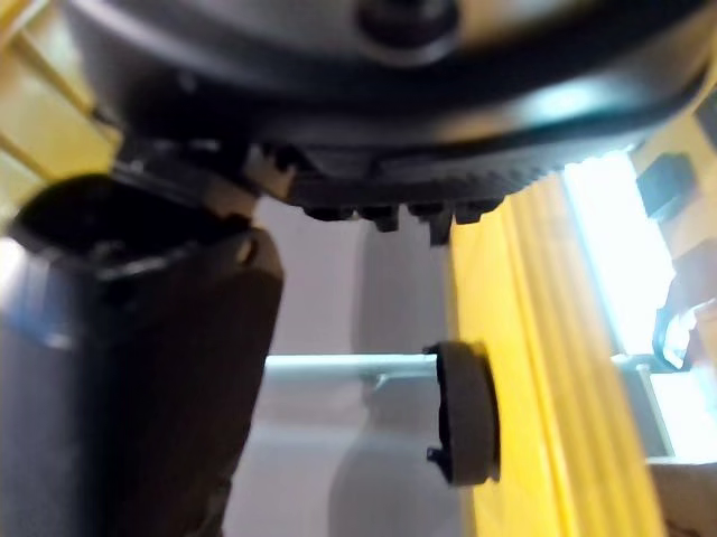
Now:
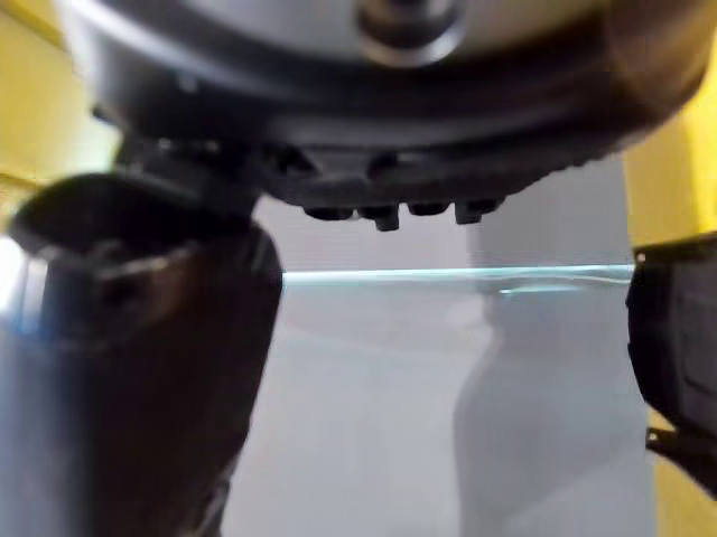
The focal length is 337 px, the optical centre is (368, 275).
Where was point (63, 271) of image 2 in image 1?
on the gripper
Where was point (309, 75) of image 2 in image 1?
on the gripper
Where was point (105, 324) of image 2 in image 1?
on the gripper
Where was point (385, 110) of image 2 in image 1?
on the gripper
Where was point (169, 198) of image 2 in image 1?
on the gripper
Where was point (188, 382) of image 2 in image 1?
on the gripper
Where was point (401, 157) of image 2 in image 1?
on the gripper
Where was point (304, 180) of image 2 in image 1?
on the gripper
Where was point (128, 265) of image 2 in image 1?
on the gripper
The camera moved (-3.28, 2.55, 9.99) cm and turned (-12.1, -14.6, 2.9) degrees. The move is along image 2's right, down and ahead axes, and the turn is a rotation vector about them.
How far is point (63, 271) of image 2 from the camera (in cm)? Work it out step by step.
Match in image 1: it moves with the camera, so can't triangulate
Depth by eye ≈ 4.0 cm
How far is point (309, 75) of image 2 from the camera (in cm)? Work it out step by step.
Match in image 1: it moves with the camera, so can't triangulate
Depth by eye ≈ 4.8 cm
